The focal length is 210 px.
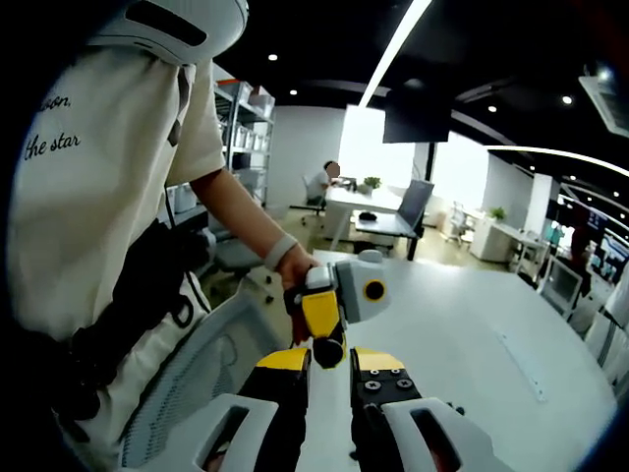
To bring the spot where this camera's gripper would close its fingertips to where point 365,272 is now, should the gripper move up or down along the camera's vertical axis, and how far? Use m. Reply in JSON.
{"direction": "up", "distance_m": 0.036}

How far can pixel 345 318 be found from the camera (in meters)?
0.248

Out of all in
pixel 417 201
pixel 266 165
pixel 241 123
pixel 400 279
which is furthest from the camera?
pixel 266 165

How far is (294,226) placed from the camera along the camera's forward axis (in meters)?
3.465

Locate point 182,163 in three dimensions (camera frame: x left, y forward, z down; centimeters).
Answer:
(21.5, 24.1, -13.2)

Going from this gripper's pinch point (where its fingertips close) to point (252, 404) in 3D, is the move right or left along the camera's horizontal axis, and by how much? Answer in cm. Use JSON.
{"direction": "left", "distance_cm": 2.7}

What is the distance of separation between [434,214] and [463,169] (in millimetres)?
1431

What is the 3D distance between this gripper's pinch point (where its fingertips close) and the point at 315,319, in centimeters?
2.3

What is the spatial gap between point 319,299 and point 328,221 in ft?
8.725

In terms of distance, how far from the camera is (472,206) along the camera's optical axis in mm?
4328

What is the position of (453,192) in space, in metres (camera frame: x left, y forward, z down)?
(-3.155, 4.287, -1.441)

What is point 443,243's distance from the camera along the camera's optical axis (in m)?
3.829

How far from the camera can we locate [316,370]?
337 millimetres

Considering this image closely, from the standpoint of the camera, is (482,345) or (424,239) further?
(424,239)

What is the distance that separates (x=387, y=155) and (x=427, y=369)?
4.446 metres

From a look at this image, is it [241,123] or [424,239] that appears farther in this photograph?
[424,239]

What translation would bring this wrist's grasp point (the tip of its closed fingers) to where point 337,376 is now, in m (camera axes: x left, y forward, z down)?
(-0.019, 0.203, 0.164)

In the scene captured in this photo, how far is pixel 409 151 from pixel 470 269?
399.6 centimetres

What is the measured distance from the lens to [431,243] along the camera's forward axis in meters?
3.721

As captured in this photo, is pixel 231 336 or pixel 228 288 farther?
pixel 228 288

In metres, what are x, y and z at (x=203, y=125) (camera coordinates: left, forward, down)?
(0.184, 0.236, -0.191)

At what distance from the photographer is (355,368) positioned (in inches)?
3.30

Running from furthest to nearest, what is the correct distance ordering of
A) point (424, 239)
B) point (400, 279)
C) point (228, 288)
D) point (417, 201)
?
1. point (424, 239)
2. point (228, 288)
3. point (417, 201)
4. point (400, 279)

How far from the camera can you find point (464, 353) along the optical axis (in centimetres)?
37.8

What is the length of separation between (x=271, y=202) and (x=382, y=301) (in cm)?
454.1

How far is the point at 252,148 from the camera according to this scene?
2374mm

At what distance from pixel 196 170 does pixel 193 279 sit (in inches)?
6.60
